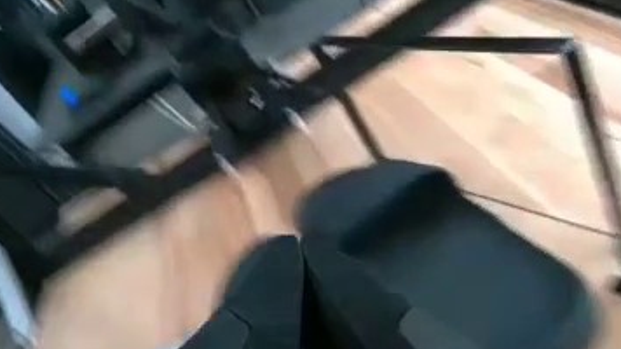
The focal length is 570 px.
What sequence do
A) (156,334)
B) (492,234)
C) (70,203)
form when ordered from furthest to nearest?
(70,203), (156,334), (492,234)

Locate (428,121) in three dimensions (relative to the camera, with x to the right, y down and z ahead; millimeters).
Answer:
(119, -55, 598)

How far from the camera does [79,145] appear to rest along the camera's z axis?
1066 millimetres

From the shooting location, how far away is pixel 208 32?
65.1cm

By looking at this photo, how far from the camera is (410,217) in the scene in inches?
15.14

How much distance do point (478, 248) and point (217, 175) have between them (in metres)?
0.446

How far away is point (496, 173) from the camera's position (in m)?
0.496

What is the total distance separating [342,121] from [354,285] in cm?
60.4

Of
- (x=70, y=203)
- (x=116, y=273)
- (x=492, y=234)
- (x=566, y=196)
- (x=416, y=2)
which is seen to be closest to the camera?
(x=492, y=234)

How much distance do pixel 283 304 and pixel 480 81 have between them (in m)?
0.568

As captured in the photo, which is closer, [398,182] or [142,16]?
[398,182]

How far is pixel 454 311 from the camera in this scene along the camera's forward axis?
1.098 feet

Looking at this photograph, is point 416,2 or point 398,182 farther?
point 416,2

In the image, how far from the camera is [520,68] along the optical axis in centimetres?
58.4

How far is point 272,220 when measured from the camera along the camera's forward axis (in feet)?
1.983

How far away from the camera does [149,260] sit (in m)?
0.668

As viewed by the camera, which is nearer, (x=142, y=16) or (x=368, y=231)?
(x=368, y=231)

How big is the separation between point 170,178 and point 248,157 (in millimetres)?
112

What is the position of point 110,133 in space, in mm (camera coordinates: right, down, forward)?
(-396, -81, 1083)

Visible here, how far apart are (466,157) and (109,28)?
0.338 meters

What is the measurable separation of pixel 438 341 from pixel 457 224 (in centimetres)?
31.7

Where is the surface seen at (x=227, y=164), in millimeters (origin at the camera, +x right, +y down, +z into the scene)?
(-108, -12, 724)

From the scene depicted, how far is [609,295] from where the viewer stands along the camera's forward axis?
0.370 metres
